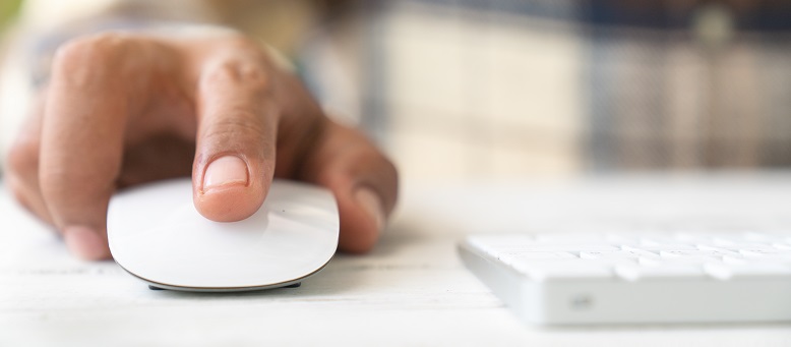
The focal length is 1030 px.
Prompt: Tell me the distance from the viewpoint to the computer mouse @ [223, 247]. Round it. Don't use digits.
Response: Twenty-five centimetres

